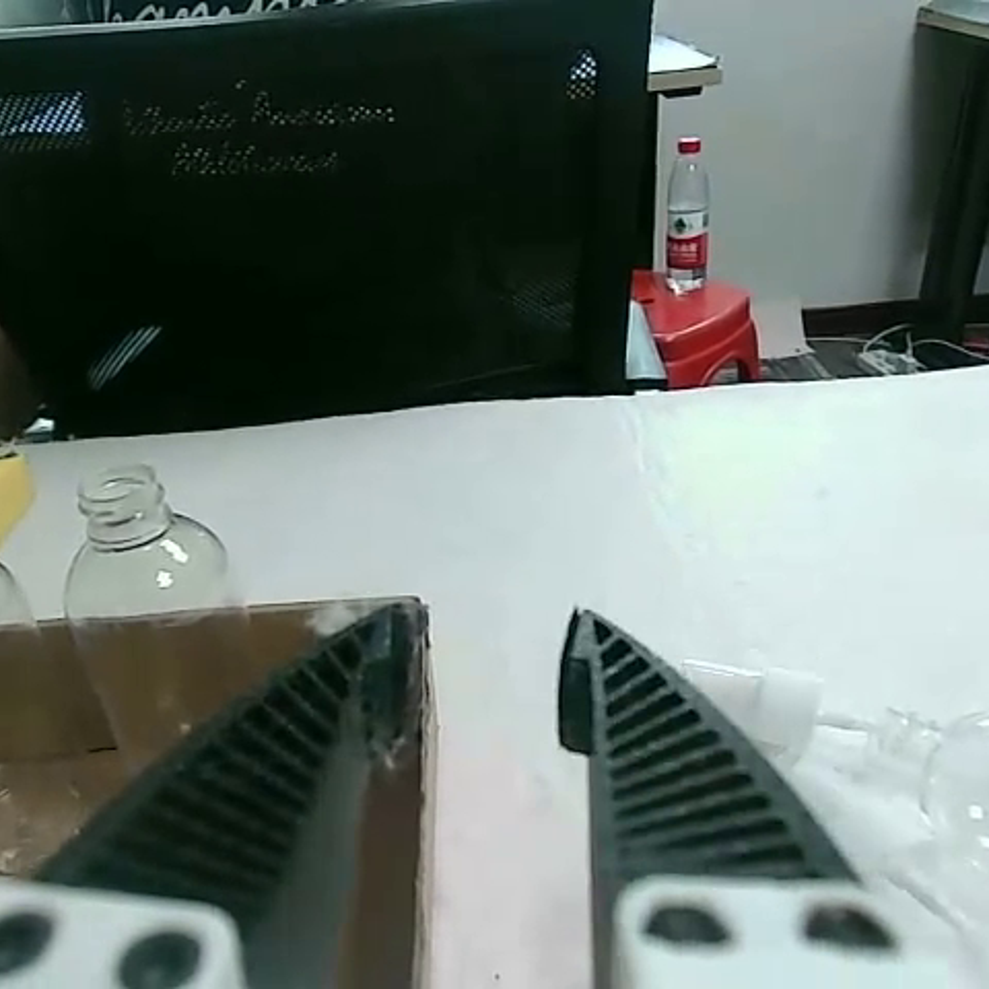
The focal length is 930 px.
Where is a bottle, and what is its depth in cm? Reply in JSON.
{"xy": [153, 565], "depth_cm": 22.8}
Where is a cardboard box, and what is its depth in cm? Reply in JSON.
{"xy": [3, 699], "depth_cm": 28.0}
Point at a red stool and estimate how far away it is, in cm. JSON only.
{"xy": [703, 330], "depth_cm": 145.4}
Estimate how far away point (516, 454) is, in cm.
45.0
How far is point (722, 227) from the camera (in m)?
2.230
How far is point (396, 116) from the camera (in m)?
0.558
